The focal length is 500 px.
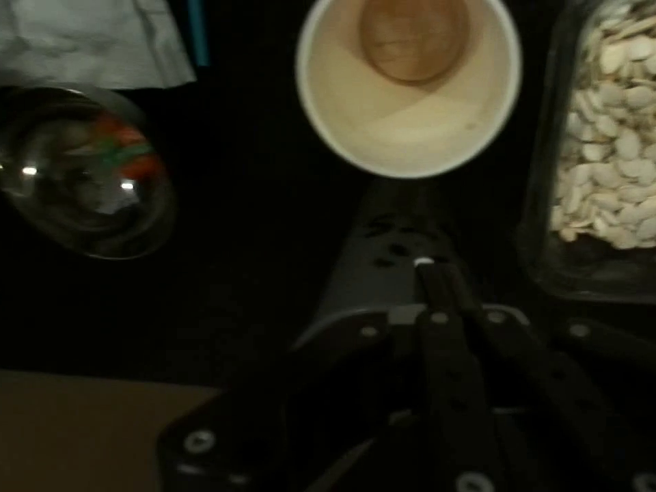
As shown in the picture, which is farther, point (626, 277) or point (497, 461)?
point (626, 277)

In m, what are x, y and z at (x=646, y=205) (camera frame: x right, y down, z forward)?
(0.193, -0.025, 0.299)

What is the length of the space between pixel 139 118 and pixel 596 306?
0.355m

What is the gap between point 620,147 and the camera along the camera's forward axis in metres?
0.280

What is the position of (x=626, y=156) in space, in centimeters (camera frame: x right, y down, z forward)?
(17.1, -5.2, 28.3)

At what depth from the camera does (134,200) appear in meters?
0.357

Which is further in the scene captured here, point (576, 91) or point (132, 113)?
point (132, 113)

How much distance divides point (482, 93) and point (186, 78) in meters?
0.200

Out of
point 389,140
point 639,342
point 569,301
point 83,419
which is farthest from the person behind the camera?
point 83,419

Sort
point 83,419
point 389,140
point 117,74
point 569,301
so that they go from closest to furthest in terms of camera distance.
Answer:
point 389,140 < point 117,74 < point 569,301 < point 83,419

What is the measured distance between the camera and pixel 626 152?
0.282 m

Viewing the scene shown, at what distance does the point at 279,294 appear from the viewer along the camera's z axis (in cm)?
43.0

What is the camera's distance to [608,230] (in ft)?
1.022

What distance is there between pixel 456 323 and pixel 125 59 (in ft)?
0.977

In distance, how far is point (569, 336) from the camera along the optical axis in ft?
0.383

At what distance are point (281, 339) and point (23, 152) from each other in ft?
0.818

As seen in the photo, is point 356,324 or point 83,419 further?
point 83,419

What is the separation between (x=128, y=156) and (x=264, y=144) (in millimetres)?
100

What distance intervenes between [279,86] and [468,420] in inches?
11.22

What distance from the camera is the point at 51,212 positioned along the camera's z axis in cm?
34.3

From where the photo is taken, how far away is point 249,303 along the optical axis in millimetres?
442

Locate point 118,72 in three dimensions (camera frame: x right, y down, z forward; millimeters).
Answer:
(-138, -115, 337)

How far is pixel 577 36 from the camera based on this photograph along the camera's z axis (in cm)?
22.7
